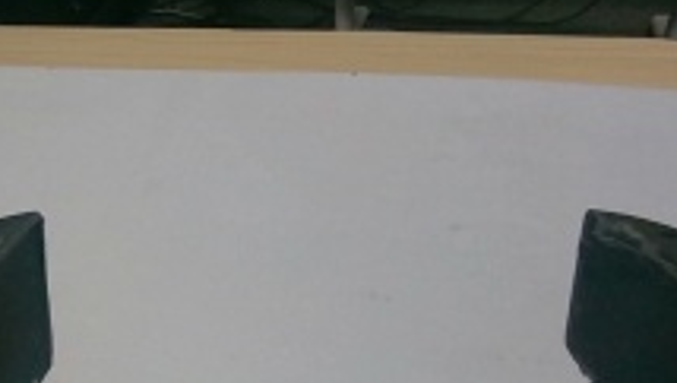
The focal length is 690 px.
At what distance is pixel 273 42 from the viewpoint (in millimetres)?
487

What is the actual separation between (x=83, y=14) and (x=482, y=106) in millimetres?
1632

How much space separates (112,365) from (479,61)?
0.303 m

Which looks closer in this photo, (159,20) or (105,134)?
(105,134)

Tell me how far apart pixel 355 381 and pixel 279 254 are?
0.070 meters

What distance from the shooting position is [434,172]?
330 mm

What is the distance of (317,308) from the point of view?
26.8 centimetres

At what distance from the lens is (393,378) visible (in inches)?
9.56

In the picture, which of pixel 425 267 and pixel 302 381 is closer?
pixel 302 381

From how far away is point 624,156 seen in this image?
1.098ft

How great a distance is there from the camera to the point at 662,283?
0.081m

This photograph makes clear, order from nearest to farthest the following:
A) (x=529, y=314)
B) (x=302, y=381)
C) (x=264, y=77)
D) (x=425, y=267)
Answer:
1. (x=302, y=381)
2. (x=529, y=314)
3. (x=425, y=267)
4. (x=264, y=77)

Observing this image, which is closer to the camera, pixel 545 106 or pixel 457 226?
pixel 457 226

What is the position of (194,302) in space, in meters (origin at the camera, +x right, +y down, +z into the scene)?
(-0.058, 0.045, 0.271)

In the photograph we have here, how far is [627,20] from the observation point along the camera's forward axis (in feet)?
5.837

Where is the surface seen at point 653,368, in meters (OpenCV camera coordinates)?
(0.036, 0.020, 0.084)

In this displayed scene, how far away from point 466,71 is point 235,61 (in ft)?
0.495

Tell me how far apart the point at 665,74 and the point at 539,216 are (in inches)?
7.11

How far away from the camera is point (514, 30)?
1773 millimetres

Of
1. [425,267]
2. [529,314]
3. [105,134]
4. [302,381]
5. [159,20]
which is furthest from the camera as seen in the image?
[159,20]

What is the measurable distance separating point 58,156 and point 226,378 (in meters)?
0.178

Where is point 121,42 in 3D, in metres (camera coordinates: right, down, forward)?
(-0.163, -0.112, 0.501)

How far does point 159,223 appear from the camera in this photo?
12.16 inches
